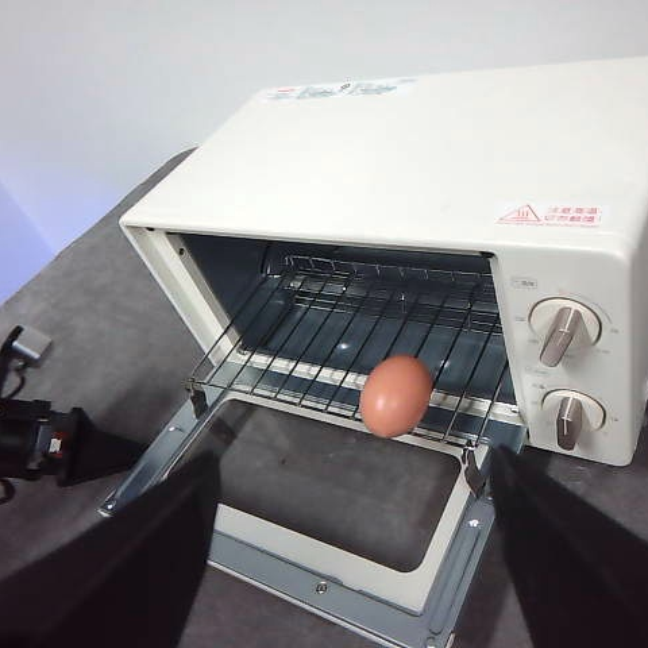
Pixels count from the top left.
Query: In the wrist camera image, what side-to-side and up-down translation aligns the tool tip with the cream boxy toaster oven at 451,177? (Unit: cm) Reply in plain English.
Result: Translate 5.8 cm to the right and 2.1 cm up.
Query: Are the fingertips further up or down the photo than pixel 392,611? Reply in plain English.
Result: The fingertips are further up in the photo.
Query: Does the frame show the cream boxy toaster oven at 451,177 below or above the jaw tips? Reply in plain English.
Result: The cream boxy toaster oven at 451,177 appears above the jaw tips in the frame.
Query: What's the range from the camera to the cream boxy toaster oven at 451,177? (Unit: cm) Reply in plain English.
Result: It's roughly 36.3 cm from the lens.
